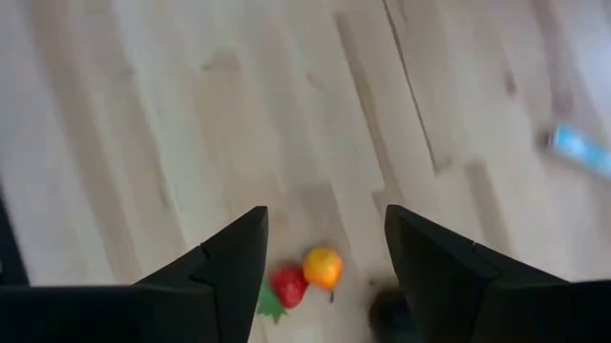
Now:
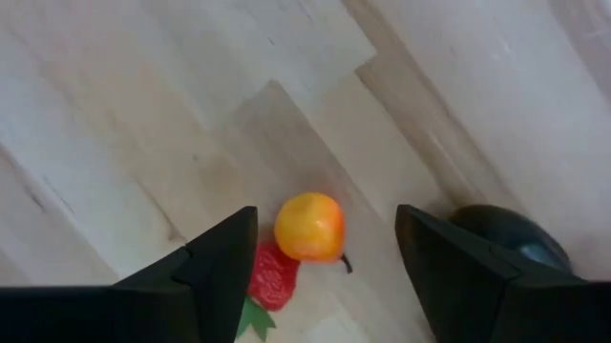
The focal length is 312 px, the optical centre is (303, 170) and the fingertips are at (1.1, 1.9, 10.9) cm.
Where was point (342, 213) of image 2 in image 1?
[342, 267]
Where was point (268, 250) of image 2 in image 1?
[297, 272]
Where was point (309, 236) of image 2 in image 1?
[322, 272]
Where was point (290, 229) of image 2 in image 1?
[313, 266]
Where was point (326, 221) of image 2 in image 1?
[334, 267]
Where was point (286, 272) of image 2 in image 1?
[301, 287]
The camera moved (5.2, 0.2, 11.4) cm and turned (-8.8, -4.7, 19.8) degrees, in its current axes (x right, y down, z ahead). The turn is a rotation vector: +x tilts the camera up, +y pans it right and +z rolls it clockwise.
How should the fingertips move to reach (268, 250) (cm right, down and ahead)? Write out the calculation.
In image 1: (297, 272)
Lens distortion: small
With the camera's turn undone = (297, 272) rotated by (8.8, 4.7, -19.8) degrees = (348, 214)
Disparity in x = 348 - 268 = 80 px
Pixels from centre = 348 - 303 = 45 px
Depth = (focal length · move right - pixels from centre · move ahead) / disparity = (312 · 5.2 - 45 · 11.4) / 80 = (1622.4 - 513) / 80 = 1109.4 / 80 = 13.9 cm
Right of the camera = (x - centre x) · depth / focal length = (268 - 303) · 13.9 / 312 = -1.6 cm
Down from the camera = (y - centre y) · depth / focal length = (250 - 170) · 13.9 / 312 = 3.6 cm
From the fingertips = (right, down, depth) - fingertips = (-1.6, 3.6, 13.9) - (1.1, 1.9, 10.9) = (-2.7, 1.7, 3.0) cm
Between the fingers? no
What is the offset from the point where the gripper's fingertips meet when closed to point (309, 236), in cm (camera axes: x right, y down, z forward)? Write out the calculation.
In image 1: (322, 272)
Lens distortion: small
With the camera's turn undone = (322, 272) rotated by (8.8, 4.7, -19.8) degrees = (371, 207)
Disparity in x = 371 - 309 = 62 px
Pixels from centre = 371 - 303 = 68 px
Depth = (focal length · move right - pixels from centre · move ahead) / disparity = (312 · 5.2 - 68 · 11.4) / 62 = (1622.4 - 775.2) / 62 = 847.2 / 62 = 13.7 cm
Right of the camera = (x - centre x) · depth / focal length = (309 - 303) · 13.7 / 312 = 0.3 cm
Down from the camera = (y - centre y) · depth / focal length = (236 - 170) · 13.7 / 312 = 2.9 cm
From the fingertips = (right, down, depth) - fingertips = (0.3, 2.9, 13.7) - (1.1, 1.9, 10.9) = (-0.8, 1.0, 2.8) cm
Between the fingers? no
